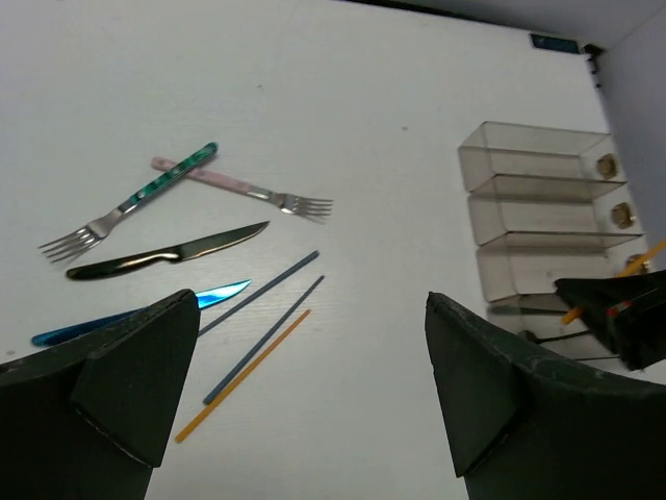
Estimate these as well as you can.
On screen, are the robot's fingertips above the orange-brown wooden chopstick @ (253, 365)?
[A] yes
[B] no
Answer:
A
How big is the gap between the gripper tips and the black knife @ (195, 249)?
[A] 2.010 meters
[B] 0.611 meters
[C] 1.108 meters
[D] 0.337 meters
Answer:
D
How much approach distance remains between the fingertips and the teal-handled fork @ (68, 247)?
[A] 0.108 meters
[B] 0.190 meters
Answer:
B
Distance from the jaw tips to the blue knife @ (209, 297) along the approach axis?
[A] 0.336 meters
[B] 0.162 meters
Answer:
B
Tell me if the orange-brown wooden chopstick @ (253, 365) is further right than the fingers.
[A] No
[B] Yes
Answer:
A
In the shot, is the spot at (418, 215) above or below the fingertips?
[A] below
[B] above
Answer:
B
